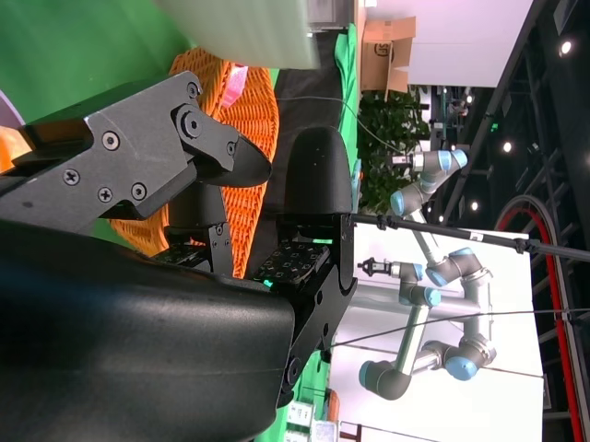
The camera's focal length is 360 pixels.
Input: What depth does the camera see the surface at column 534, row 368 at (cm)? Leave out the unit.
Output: 164.3
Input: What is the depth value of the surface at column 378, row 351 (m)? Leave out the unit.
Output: 1.791
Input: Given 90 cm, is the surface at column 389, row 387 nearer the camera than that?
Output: No.
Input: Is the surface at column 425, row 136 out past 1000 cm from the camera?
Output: No.
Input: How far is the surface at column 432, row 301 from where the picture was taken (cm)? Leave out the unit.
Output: 137.0
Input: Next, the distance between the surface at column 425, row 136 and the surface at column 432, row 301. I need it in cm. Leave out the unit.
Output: 358.1
